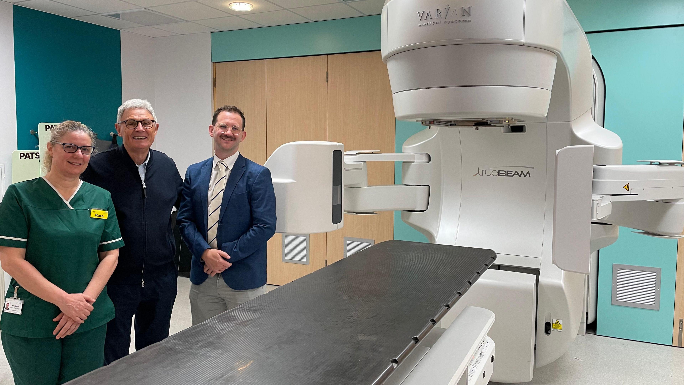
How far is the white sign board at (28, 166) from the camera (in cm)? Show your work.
Edge pixels: (25, 150), (25, 180)
True size ≈ 20.5 cm
Size in the image = 180 − 150 = 30 px
Focal length ≈ 490 px
Distance = focal length × true size ÷ size in the image = 490 × 20.5 ÷ 30 = 334.8 cm
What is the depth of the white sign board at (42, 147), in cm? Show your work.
Edge pixels: (54, 123), (41, 176)
True size ≈ 38.0 cm
Size in the image = √((54 − 41)² + (176 − 123)²) = 55 px
Distance = focal length × true size ÷ size in the image = 490 × 38.0 ÷ 55 = 338.5 cm
